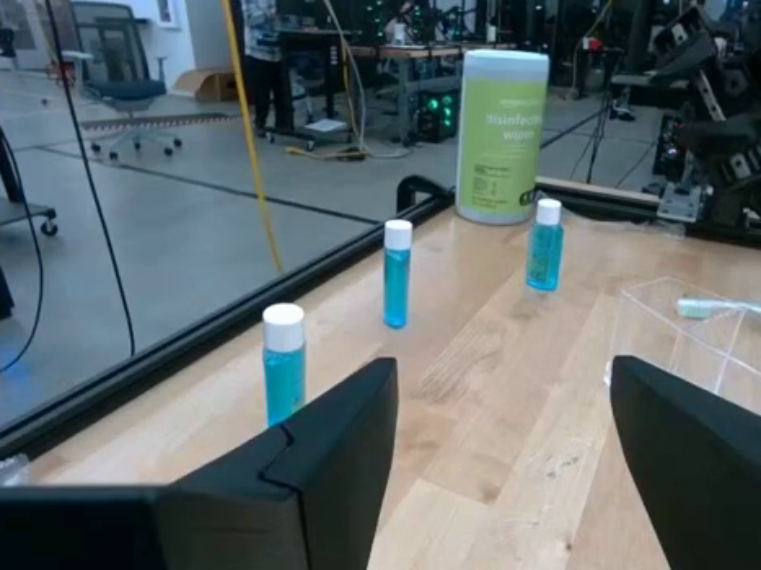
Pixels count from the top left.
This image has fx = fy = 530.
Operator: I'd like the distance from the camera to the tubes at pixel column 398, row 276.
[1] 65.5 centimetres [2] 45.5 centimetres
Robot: 2
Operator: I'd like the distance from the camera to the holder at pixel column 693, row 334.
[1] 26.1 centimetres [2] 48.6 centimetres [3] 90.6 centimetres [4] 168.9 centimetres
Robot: 2
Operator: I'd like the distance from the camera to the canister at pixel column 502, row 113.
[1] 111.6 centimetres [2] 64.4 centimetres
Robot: 2
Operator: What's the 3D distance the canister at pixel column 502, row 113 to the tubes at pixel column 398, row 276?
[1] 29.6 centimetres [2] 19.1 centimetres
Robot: 1
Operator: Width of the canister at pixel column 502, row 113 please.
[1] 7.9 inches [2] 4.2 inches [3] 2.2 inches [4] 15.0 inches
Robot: 2
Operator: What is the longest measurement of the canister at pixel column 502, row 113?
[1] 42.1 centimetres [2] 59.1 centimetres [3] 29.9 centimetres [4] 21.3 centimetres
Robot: 4
